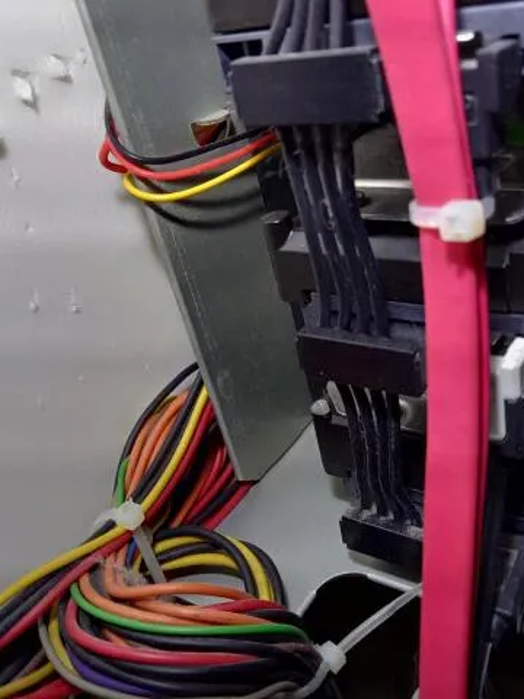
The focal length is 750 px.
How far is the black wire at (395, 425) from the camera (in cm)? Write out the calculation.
Edge pixels: (390, 394), (409, 523)
True size ≈ 2.5 cm
Apparent size = √((409 - 390)² + (523 - 394)²) = 130 px
Distance from the camera = focal length · true size / apparent size = 750 · 2.5 / 130 = 14.4 cm
